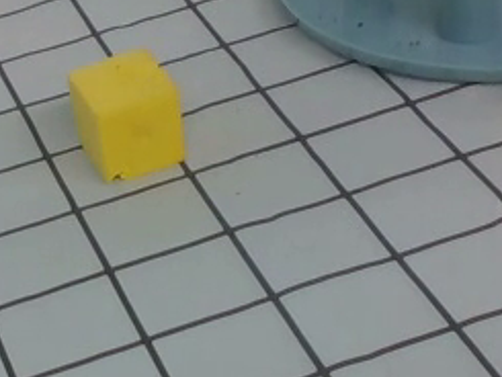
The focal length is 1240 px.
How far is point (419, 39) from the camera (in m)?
0.53
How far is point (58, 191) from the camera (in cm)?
49.8
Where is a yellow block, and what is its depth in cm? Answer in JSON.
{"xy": [123, 97], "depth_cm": 47.6}
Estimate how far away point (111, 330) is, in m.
0.44
